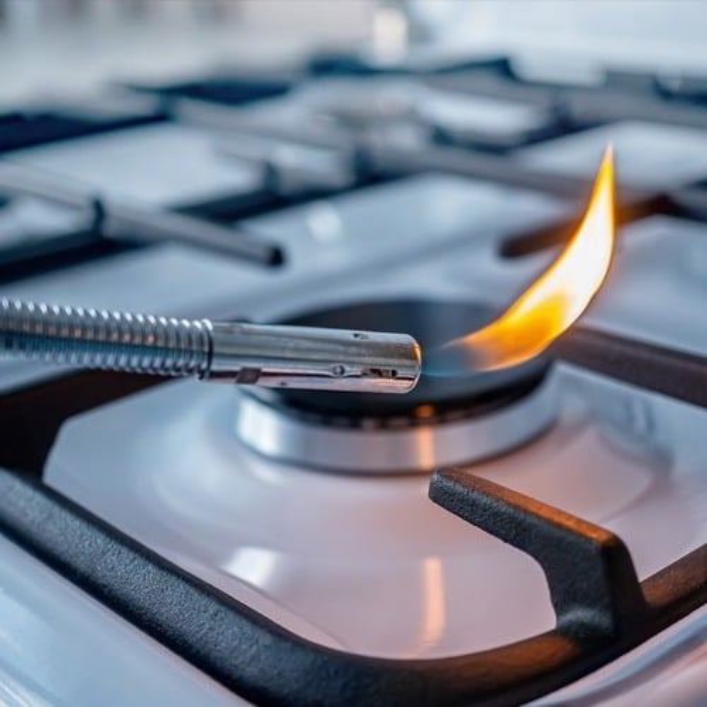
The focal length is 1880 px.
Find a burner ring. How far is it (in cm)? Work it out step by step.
Position in the image: (405, 416)
Endpoints: (235, 424), (552, 385)
Apparent size = √((552 − 235)² + (424 − 385)²) = 319 px
Real size ≈ 6.7 cm
Depth = focal length × real size ÷ apparent size = 1880 × 6.7 ÷ 319 = 39.5 cm
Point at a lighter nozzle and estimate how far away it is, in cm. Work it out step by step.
Position in the image: (314, 357)
Endpoints: (212, 351), (419, 365)
Apparent size = √((419 − 212)² + (365 − 351)²) = 207 px
Real size ≈ 3.7 cm
Depth = focal length × real size ÷ apparent size = 1880 × 3.7 ÷ 207 = 33.6 cm
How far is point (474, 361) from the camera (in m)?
0.37
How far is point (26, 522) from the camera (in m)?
0.36
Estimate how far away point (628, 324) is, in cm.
48.4
